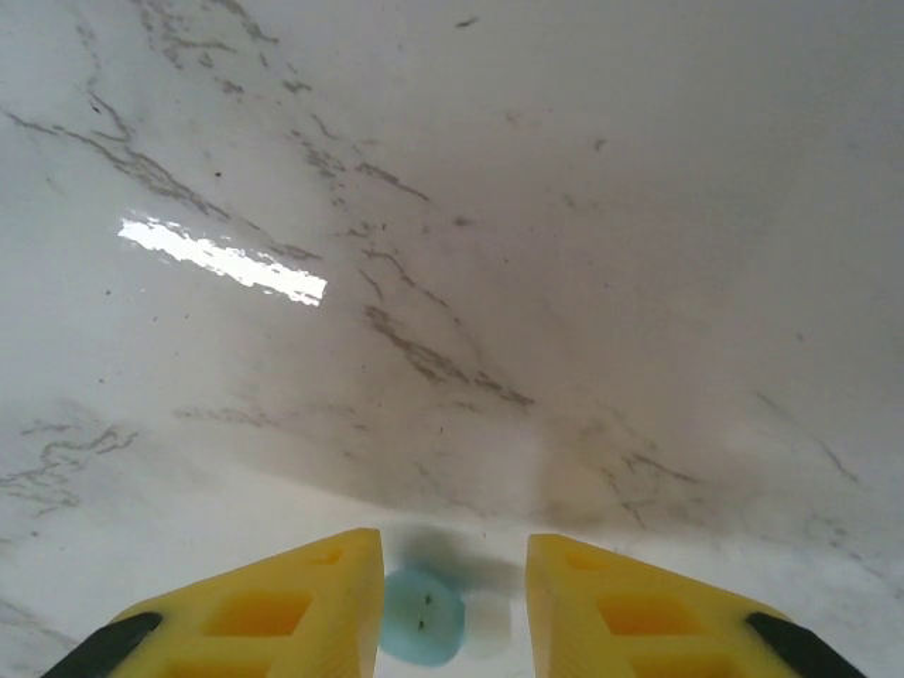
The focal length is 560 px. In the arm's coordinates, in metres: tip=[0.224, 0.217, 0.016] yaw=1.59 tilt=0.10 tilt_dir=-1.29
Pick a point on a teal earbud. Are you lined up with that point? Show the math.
Teal earbud: pixel (421, 616)
Spot straight below the gripper: (459, 515)
Offset right in the image ≈ -0.004 m
Offset up in the image ≈ -0.008 m
Image right, in the arm's axes = (cos(yaw), sin(yaw)) = (cos(1.59), sin(1.59)) = (-0.019, 1.000)
Image up, in the arm's axes = (-sin(yaw), cos(yaw)) = (-1.000, -0.019)
Move = offset right * image right + offset up * image up = -0.004 * (-0.019, 1.000) + (-0.008) * (-1.000, -0.019) = (0.008, -0.004) m
New position = tip + move = (0.224, 0.217) + (0.008, -0.004) = (0.232, 0.213) m
Distance to move = sqrt(0.008^2 + (-0.004)^2) = 0.009 m
Lined up (within 0.02 m)? 0.009 < 0.02, so yes
